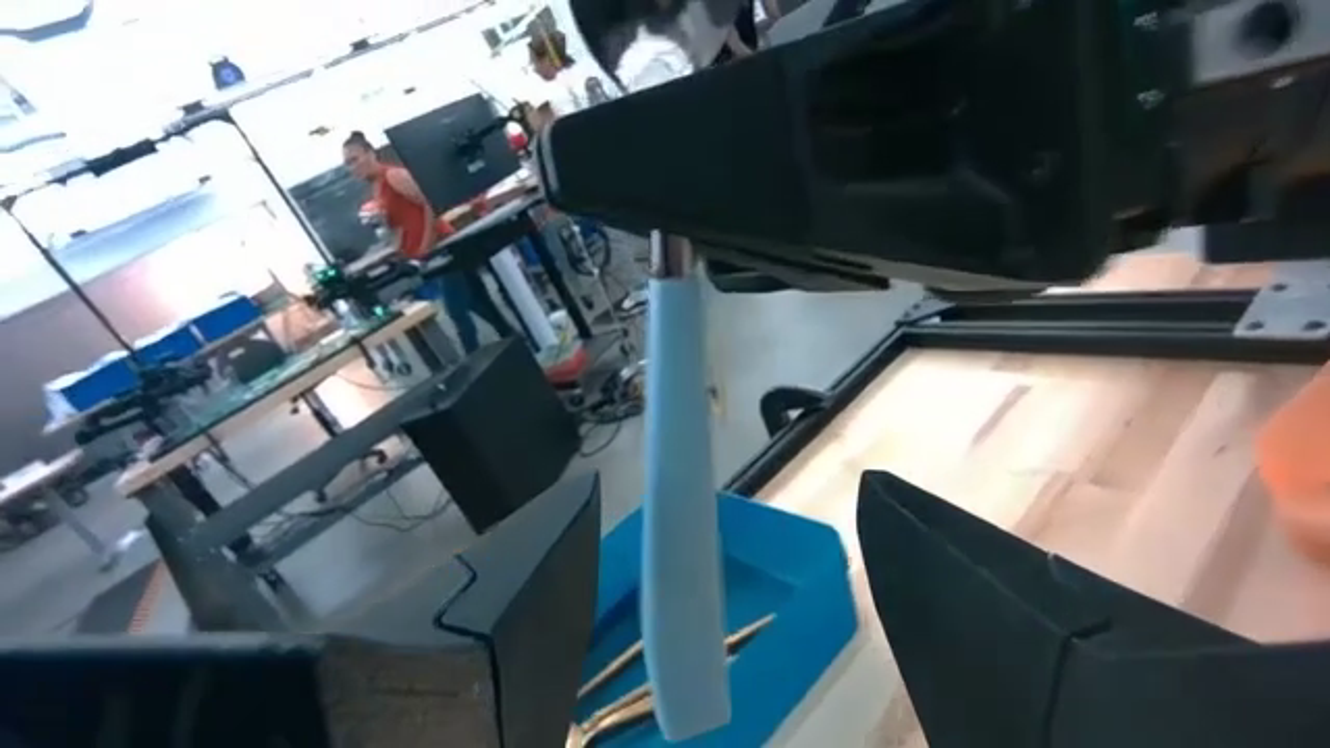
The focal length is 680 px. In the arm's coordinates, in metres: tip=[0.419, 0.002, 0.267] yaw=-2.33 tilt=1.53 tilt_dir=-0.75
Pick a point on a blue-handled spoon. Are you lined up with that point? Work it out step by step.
Blue-handled spoon: at (680, 499)
Going straight down, the gripper lands at: (733, 497)
Gap right in the picture ≈ -0.009 m
Gap up in the picture ≈ 0.002 m
Picture right, in the arm's axes = (cos(yaw), sin(yaw)) = (cos(-2.33), sin(-2.33)) = (-0.688, -0.725)
Picture up, in the arm's axes = (-sin(yaw), cos(yaw)) = (0.725, -0.688)
Move = gap right × picture right + gap up × picture up = -0.009 × (-0.688, -0.725) + 0.002 × (0.725, -0.688) = (0.008, 0.005) m
Target = tip + move = (0.419, 0.002) + (0.008, 0.005) = (0.427, 0.007) m
Length of the move = √(0.008² + 0.005²) = 0.009 m
Lined up (within 0.02 m)? 0.009 < 0.02, so yes
